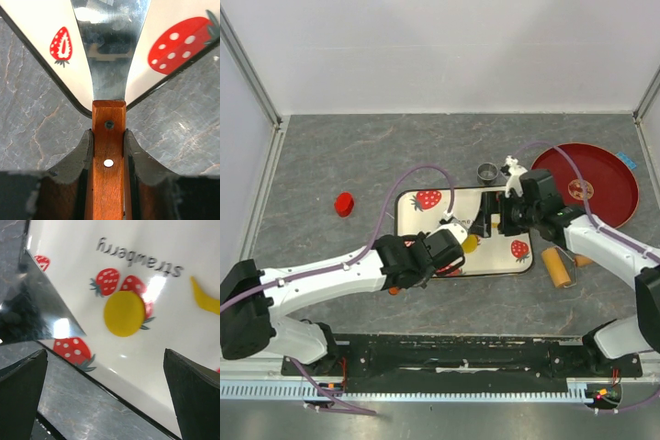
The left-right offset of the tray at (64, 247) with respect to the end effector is 5.6 cm to the left.
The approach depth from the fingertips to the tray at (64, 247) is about 17.8 cm.
